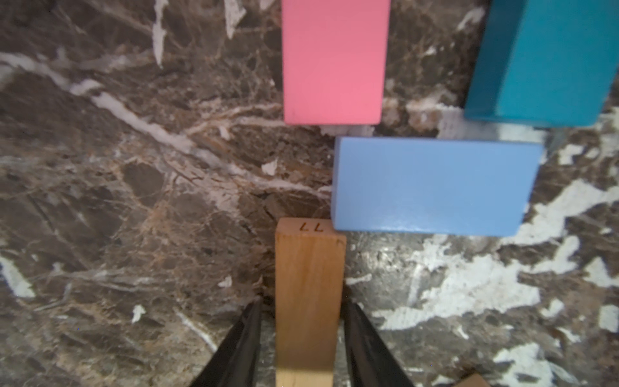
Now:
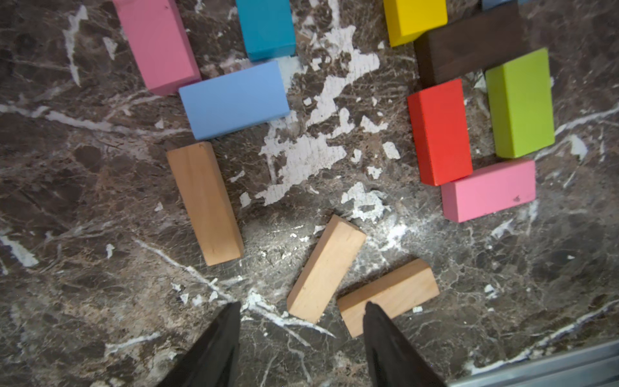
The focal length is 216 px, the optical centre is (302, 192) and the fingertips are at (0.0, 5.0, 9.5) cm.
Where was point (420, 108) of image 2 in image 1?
out of view
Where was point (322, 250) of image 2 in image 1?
out of view
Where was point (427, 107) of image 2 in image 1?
out of view
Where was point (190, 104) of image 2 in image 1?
[350, 171]
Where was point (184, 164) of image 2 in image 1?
[300, 258]
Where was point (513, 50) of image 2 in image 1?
out of view
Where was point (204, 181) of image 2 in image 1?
[322, 293]
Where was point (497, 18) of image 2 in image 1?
out of view
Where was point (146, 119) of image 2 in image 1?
[252, 153]
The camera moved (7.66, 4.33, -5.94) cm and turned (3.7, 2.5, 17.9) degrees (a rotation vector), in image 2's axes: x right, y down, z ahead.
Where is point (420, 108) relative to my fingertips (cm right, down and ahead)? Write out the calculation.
Match in image 1: out of view, so can't triangulate
Depth: about 14.0 cm
Right of the camera: about 7.6 cm
Down from the camera: about -5.2 cm
From the fingertips = (right, down, depth) - fingertips = (7.6, -5.2, 14.0) - (0.0, 5.0, 9.5) = (7.6, -10.2, 4.5) cm
Between the fingers? no
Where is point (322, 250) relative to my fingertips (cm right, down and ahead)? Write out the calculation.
Match in image 1: out of view, so can't triangulate
Depth: about 15.1 cm
Right of the camera: about 1.4 cm
Down from the camera: about 3.8 cm
From the fingertips = (right, down, depth) - fingertips = (1.4, 3.8, 15.1) - (0.0, 5.0, 9.5) = (1.4, -1.2, 5.6) cm
Between the fingers? no
